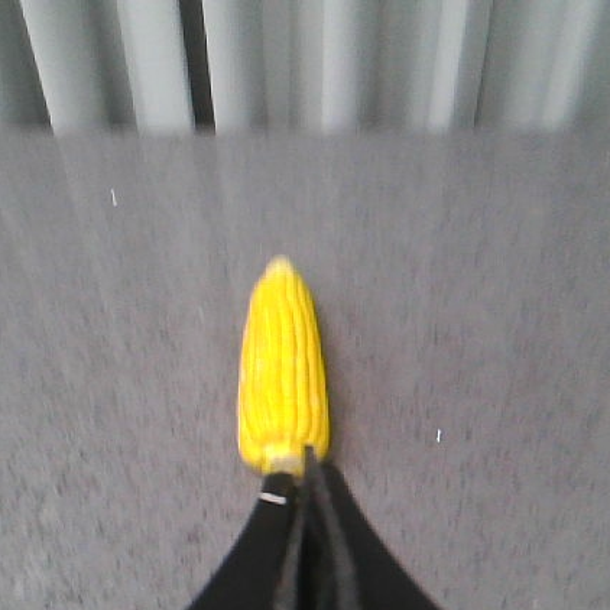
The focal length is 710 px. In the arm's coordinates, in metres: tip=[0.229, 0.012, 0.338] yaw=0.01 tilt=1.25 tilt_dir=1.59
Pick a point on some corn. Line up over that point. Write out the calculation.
Corn: pixel (284, 367)
Spot straight below the gripper: below the picture
Offset right in the picture ~ -0.019 m
Offset up in the picture ~ 0.229 m
Picture right, in the arm's axes = (cos(yaw), sin(yaw)) = (cos(0.01), sin(0.01)) = (1.000, 0.010)
Picture up, in the arm's axes = (-sin(yaw), cos(yaw)) = (-0.010, 1.000)
Move = offset right * picture right + offset up * picture up = -0.019 * (1.000, 0.010) + 0.229 * (-0.010, 1.000) = (-0.021, 0.229) m
Goal = tip + move = (0.229, 0.012) + (-0.021, 0.229) = (0.208, 0.241) m
Distance to move = sqrt((-0.021)**2 + 0.229**2) = 0.230 m
Lined up already (within 0.02 m)? 0.230 >= 0.02, so no
